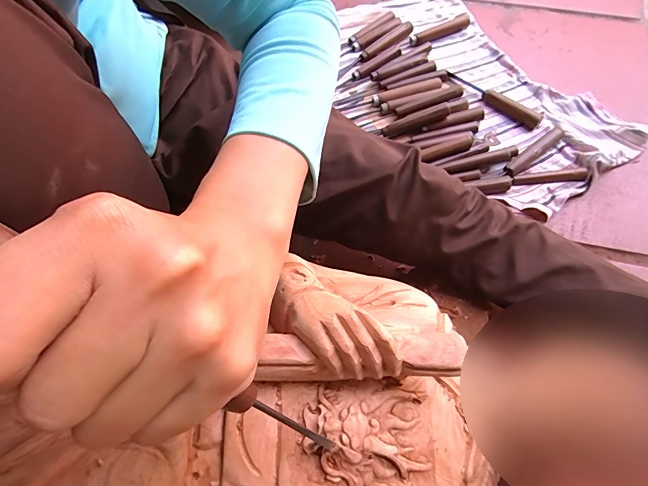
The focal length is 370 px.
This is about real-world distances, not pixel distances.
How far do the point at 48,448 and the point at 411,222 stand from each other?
1.020 feet

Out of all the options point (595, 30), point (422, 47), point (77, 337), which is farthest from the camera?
point (595, 30)

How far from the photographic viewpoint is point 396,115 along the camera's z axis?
0.611m

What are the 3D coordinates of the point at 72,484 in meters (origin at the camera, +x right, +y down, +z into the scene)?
(-0.128, 0.123, 0.195)

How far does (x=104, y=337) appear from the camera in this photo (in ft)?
0.307

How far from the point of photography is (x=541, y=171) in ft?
1.847

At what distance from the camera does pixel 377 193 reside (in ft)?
1.196

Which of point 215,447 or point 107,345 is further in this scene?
point 215,447

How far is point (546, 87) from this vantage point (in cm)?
63.0

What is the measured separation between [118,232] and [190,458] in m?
0.158

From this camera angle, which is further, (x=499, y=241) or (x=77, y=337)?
(x=499, y=241)

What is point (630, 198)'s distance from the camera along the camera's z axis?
1.825 feet

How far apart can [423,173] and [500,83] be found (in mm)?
447

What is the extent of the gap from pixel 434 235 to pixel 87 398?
0.328 metres

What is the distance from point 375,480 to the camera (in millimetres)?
198

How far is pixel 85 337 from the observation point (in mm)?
92

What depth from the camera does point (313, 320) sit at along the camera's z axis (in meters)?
0.199

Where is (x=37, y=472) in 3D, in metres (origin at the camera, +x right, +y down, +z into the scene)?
(-0.145, 0.117, 0.195)

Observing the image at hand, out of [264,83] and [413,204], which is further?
[413,204]

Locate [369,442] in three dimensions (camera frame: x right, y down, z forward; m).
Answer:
(0.024, 0.106, 0.198)

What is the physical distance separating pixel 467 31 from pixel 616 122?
0.320 metres

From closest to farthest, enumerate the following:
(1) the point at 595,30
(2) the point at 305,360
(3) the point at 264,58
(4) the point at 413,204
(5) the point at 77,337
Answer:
1. (5) the point at 77,337
2. (2) the point at 305,360
3. (3) the point at 264,58
4. (4) the point at 413,204
5. (1) the point at 595,30

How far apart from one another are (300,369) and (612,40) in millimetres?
948
